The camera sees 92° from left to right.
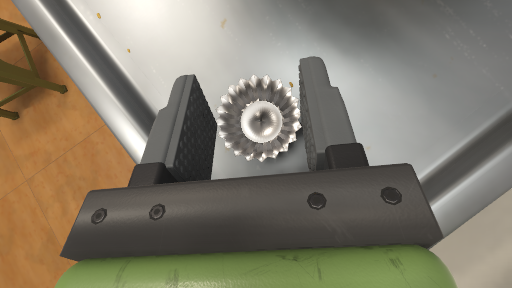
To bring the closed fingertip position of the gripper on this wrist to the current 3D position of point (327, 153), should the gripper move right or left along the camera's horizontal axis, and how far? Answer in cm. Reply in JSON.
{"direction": "right", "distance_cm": 2.4}

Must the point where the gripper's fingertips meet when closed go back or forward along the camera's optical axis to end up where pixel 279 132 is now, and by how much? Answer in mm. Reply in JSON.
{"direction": "forward", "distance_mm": 27}

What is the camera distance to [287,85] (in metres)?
0.164

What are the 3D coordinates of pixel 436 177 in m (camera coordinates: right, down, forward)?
(0.107, 0.020, 0.146)

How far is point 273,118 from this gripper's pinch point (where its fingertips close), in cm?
3.2

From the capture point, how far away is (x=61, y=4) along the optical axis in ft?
0.609

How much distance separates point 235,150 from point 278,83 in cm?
4.6

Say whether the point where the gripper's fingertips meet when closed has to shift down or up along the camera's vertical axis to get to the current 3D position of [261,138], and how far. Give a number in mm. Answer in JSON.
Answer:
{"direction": "down", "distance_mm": 21}

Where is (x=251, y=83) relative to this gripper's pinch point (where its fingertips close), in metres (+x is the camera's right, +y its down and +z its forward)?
(-0.001, -0.011, 0.017)

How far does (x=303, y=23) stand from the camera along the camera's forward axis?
0.537 ft

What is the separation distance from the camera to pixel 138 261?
0.062m

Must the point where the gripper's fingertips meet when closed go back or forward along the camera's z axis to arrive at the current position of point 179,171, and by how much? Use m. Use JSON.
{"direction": "back", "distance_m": 0.038}

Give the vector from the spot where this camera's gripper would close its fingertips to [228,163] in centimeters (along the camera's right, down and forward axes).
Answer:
(-1.7, 3.8, 3.9)

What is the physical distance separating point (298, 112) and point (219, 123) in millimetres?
46

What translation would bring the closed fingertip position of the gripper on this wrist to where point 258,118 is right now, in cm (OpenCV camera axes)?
(0.3, 0.9, 2.9)

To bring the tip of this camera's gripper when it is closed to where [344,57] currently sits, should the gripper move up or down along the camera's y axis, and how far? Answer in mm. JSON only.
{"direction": "up", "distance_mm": 31}

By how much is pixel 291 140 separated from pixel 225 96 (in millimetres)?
46

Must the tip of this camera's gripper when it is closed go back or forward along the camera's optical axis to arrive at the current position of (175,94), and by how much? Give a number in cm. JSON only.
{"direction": "back", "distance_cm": 2.0}

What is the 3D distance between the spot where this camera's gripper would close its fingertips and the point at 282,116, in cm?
3.3

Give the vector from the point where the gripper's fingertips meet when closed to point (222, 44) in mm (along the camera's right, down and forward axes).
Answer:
(-22, -44, 42)
